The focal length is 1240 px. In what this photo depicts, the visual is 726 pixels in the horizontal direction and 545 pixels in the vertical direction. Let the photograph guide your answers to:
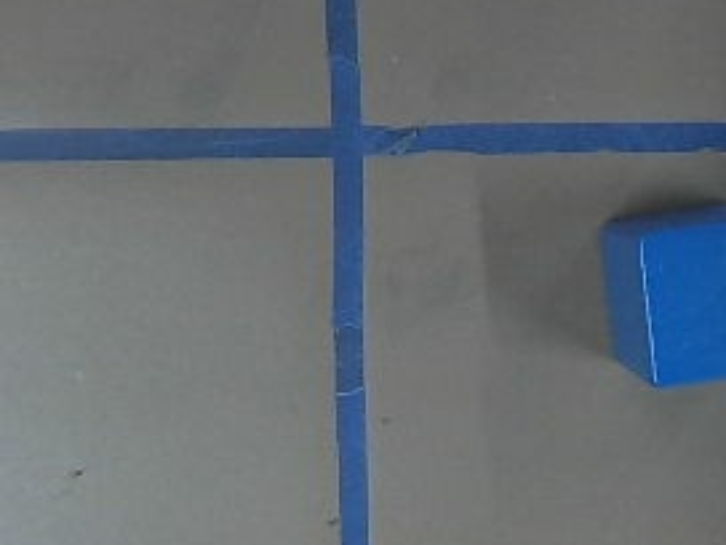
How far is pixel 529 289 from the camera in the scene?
424 mm

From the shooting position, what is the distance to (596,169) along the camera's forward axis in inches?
16.58

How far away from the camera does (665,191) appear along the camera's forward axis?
423mm

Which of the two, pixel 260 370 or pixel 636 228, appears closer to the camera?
pixel 636 228

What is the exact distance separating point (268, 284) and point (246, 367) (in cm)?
2.9

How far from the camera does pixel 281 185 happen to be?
416 mm

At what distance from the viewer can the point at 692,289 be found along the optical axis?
377mm

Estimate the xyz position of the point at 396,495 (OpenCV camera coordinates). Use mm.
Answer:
(12, 78, 429)

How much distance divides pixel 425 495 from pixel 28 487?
0.445 ft

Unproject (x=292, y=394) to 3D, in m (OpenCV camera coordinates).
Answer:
(-0.024, 0.041, 0.424)

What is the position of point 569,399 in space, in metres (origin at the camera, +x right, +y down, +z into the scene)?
(0.072, 0.044, 0.429)

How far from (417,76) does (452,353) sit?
93 mm

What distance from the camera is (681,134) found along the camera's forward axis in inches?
16.59

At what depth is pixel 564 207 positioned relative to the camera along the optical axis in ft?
1.384

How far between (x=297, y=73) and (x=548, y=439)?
0.150 metres

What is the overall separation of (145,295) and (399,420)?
0.095 metres

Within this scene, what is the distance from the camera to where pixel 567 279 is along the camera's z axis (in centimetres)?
42.5

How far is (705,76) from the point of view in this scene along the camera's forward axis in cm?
42.0

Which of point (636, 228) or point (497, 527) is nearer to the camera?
point (636, 228)

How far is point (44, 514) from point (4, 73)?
145 mm
